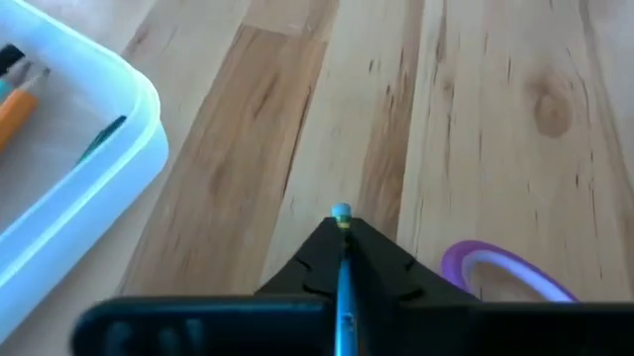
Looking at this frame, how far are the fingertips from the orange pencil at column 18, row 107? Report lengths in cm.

11.4

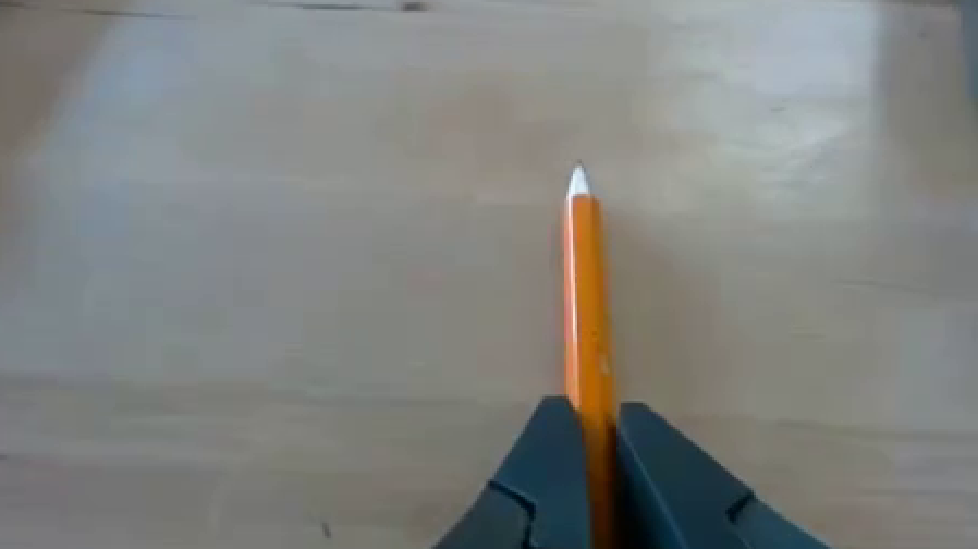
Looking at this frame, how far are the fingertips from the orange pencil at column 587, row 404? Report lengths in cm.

1.4

